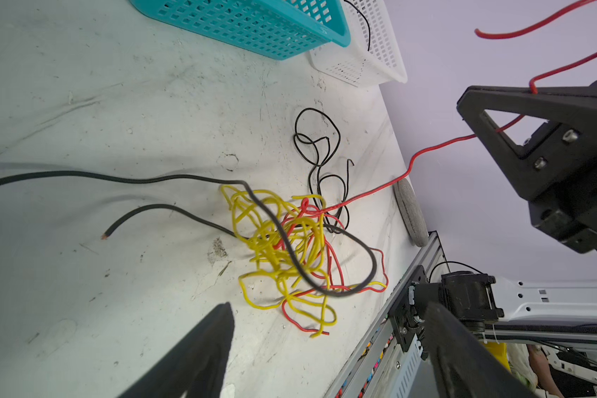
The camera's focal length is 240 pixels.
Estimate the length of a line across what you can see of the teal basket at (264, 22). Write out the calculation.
Real span: about 23.1 cm
Opposite edges: (150, 17), (344, 17)
Apparent span = 344 - 150 = 194 px
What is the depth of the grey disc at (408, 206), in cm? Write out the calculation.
Real span: about 15.5 cm
Opposite edges: (399, 181), (423, 245)
Apparent span = sqrt((423 - 399)^2 + (245 - 181)^2) = 68 px
Distance = focal length * real span / apparent span = 240 * 15.5 / 68 = 54.7 cm
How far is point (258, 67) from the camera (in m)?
0.33
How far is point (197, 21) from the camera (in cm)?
24.0
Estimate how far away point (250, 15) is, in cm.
24.0
